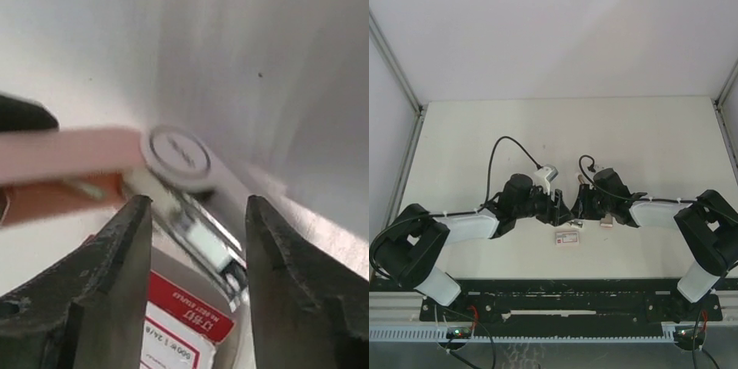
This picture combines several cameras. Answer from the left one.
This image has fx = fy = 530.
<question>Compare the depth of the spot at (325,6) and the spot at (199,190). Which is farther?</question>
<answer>the spot at (199,190)</answer>
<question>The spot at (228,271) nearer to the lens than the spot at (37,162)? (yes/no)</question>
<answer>no</answer>
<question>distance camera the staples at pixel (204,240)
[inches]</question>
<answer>6.3 inches</answer>
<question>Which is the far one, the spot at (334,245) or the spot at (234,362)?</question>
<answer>the spot at (234,362)</answer>
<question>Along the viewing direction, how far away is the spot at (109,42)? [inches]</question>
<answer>7.2 inches</answer>
